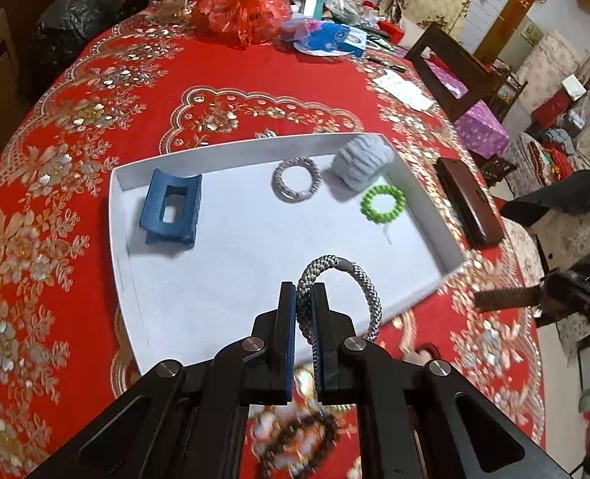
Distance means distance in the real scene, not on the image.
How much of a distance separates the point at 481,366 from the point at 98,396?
0.40 m

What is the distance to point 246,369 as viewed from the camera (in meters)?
0.07

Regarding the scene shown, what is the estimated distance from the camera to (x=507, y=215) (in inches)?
42.01

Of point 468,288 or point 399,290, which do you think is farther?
point 468,288

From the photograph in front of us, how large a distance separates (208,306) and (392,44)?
962 mm

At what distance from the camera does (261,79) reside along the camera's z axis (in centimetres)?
39.8

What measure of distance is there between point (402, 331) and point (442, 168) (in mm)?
287

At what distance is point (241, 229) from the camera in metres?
0.26

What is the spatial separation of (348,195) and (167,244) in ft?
0.67

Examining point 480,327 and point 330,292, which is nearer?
point 330,292

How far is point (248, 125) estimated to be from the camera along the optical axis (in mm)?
332

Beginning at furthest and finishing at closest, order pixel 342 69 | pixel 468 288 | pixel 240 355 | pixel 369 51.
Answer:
pixel 369 51 > pixel 342 69 > pixel 468 288 > pixel 240 355

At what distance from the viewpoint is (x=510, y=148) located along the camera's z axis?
2027 millimetres

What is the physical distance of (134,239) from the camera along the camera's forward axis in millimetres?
221

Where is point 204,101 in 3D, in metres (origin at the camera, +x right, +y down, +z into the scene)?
(-0.128, -0.192, 0.336)

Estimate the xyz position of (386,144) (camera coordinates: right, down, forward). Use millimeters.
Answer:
(124, -129, 342)

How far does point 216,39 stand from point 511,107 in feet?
11.50

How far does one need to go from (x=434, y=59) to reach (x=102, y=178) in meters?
2.96

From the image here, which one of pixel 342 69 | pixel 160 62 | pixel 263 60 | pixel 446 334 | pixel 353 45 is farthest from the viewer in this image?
pixel 353 45

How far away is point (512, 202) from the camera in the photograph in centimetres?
103.0

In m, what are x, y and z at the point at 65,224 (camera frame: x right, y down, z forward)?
(-0.231, -0.012, 0.205)

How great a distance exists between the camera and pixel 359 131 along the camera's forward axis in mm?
393

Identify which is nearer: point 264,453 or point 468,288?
point 264,453
